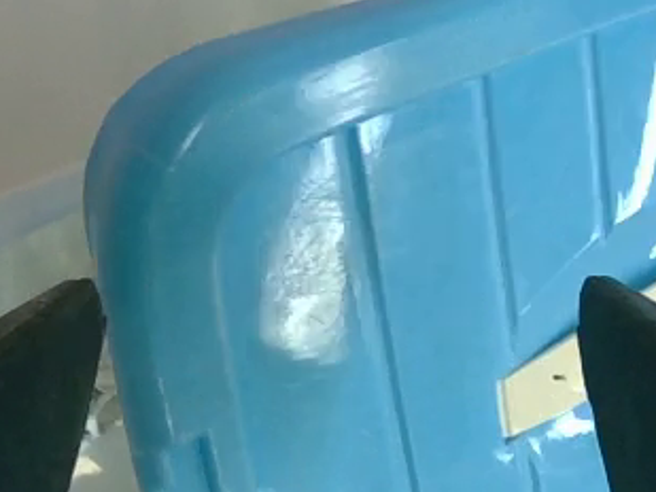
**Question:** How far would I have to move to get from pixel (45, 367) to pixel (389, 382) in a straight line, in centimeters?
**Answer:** 9.6 cm.

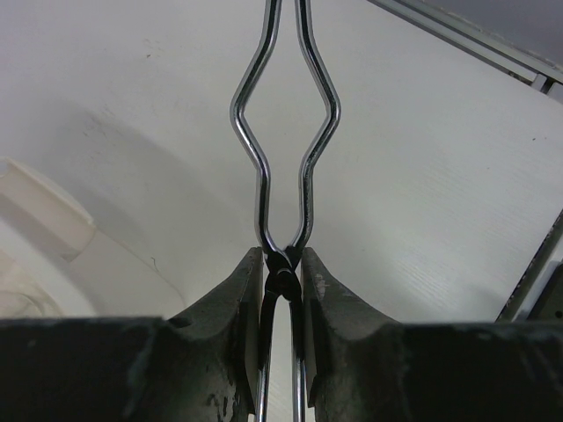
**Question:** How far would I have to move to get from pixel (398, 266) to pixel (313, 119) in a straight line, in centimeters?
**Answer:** 17.2 cm.

